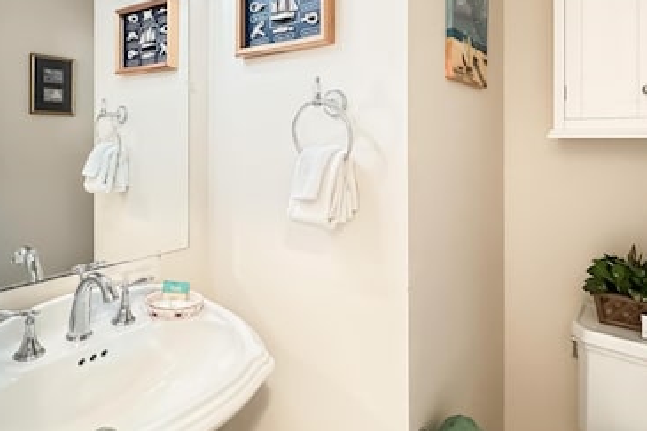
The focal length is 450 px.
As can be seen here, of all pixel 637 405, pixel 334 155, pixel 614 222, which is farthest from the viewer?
pixel 614 222

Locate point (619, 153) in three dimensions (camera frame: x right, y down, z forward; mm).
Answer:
(983, -212, 1472)

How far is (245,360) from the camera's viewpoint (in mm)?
1025

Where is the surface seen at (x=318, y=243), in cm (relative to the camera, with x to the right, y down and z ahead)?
(-1, 7, 123)

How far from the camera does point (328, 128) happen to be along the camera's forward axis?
1.15 metres

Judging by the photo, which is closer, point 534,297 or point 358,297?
point 358,297

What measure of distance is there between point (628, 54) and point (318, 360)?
1.23 metres

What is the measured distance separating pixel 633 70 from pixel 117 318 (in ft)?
5.12

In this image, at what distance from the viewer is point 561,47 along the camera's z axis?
134cm

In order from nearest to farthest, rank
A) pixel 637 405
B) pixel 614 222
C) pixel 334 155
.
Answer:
pixel 334 155, pixel 637 405, pixel 614 222

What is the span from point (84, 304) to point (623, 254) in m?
1.62

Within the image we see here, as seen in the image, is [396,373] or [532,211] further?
[532,211]

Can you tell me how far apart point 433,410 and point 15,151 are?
1.23 metres

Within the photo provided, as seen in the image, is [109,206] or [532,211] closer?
[109,206]

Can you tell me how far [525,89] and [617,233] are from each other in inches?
22.9

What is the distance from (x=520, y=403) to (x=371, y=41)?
1482 mm

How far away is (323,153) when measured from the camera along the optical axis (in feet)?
3.59

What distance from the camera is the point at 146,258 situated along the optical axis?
53.6 inches

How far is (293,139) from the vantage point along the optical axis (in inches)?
48.1

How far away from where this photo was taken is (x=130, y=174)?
51.6 inches

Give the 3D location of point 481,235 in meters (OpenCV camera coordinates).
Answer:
(0.52, 0.06, 1.50)

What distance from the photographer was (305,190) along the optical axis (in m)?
1.08

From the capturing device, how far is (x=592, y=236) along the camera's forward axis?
1553mm
